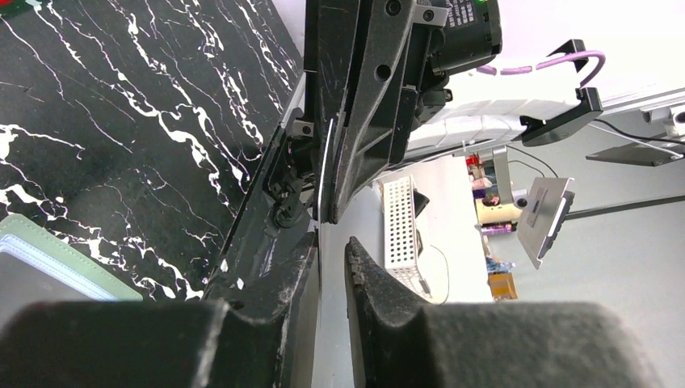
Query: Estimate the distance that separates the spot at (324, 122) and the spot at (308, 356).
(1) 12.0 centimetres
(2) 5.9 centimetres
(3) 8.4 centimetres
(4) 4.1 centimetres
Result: (1) 12.0 centimetres
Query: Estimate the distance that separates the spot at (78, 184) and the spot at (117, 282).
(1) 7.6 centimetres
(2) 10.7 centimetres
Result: (1) 7.6 centimetres
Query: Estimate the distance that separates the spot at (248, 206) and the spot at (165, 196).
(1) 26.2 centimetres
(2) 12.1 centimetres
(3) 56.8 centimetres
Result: (2) 12.1 centimetres
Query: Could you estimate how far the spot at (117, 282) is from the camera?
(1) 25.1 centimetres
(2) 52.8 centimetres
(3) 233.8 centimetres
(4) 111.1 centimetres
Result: (1) 25.1 centimetres
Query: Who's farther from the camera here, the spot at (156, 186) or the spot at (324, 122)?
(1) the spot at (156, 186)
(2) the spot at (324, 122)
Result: (1) the spot at (156, 186)
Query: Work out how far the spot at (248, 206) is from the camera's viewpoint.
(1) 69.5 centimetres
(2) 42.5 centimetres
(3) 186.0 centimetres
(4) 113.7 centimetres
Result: (2) 42.5 centimetres
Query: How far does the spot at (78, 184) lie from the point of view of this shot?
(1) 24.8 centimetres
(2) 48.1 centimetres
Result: (1) 24.8 centimetres
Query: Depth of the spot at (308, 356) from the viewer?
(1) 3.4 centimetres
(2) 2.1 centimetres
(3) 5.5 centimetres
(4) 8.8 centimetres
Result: (4) 8.8 centimetres
